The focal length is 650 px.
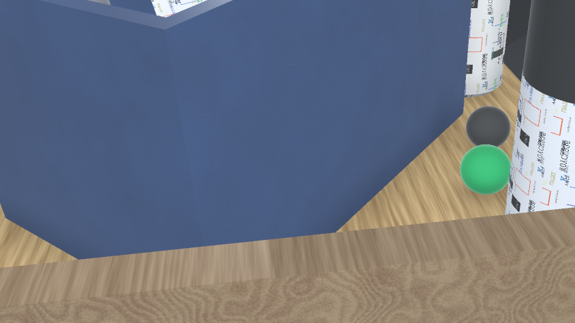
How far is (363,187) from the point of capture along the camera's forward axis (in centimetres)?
55.2

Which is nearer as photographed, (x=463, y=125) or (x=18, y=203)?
(x=18, y=203)

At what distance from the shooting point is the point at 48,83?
42.6 cm

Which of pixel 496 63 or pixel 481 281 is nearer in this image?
pixel 481 281

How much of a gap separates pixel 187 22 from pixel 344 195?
236 millimetres

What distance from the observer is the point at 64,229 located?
0.518 m

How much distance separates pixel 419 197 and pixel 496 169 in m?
0.069

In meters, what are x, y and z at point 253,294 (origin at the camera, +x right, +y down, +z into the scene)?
(-0.011, 0.044, 0.217)

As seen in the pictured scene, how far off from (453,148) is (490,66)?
0.415 ft

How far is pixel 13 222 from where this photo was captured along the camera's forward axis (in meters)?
0.579

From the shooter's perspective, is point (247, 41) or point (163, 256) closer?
point (163, 256)

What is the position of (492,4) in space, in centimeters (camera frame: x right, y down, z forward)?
(20.8, -16.0, 66.2)

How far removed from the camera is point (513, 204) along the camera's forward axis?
43.8 centimetres

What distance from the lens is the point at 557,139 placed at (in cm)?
38.4

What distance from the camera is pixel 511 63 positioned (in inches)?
91.61

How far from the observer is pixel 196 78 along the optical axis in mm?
355

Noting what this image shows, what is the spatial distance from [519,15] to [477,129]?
2345 mm
